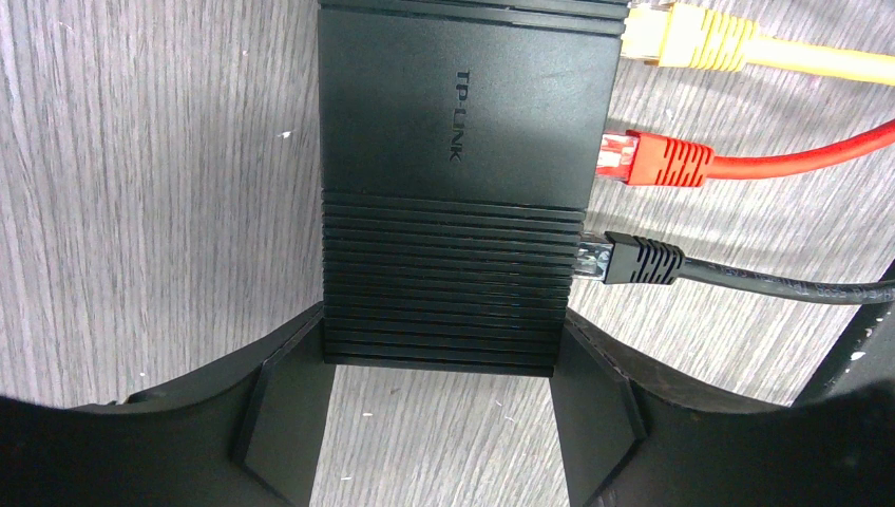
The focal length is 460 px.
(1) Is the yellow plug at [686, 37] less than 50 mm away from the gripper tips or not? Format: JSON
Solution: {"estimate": false}
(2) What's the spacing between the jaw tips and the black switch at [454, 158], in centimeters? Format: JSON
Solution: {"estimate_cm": 6.0}
